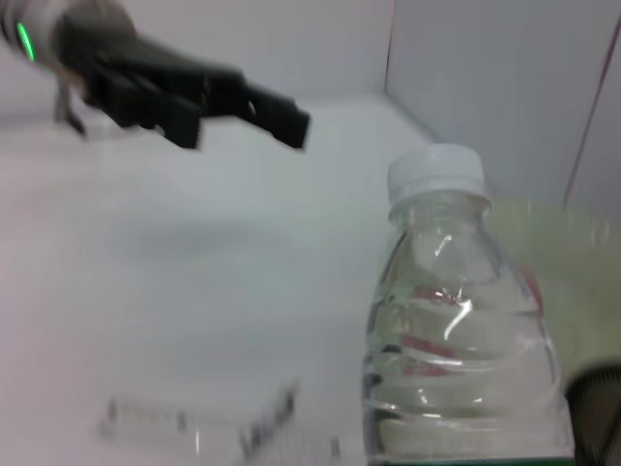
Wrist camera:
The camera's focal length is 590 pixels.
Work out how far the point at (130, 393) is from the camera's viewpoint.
Somewhere near 404 millimetres.
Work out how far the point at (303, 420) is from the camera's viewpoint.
Somewhere near 392 millimetres.
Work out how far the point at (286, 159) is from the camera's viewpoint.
Somewhere near 716 millimetres.
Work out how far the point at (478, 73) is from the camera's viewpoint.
Somewhere near 657 millimetres.
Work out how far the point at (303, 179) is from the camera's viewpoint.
Somewhere near 678 millimetres.
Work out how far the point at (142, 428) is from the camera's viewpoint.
Somewhere near 381 millimetres.
